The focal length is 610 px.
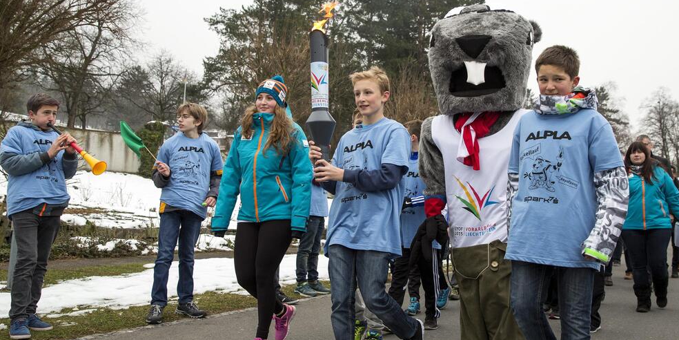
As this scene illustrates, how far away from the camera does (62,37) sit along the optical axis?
1041 centimetres

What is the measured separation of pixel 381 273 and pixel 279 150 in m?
1.32

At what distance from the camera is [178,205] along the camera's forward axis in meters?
6.02

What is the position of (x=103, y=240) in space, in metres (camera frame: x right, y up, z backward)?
(-4.30, -1.29, -11.15)

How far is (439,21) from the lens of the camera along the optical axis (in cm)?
425

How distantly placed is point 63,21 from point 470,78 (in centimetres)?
778

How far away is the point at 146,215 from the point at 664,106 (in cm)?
5368

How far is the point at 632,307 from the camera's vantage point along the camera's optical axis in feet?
25.2

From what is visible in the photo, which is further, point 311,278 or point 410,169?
point 311,278

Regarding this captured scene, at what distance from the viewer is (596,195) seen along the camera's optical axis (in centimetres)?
335

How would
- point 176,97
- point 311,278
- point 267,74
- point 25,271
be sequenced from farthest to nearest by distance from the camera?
1. point 176,97
2. point 267,74
3. point 311,278
4. point 25,271

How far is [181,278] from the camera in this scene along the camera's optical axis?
610 cm

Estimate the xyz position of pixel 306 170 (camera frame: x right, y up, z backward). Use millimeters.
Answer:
(-253, -3, -4705)

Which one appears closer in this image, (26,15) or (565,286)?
(565,286)

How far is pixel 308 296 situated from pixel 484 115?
14.9 ft

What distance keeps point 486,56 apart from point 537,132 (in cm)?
70

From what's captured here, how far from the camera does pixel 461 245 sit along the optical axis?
12.5 feet

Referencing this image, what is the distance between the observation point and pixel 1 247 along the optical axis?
10.4 meters

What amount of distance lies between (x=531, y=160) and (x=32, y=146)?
14.1ft

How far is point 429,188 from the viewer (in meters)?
4.08

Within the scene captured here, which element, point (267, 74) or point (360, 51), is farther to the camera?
point (360, 51)

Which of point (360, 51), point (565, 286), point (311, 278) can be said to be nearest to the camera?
point (565, 286)

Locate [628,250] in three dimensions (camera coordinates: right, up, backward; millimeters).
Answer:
(3691, -1027, -7692)
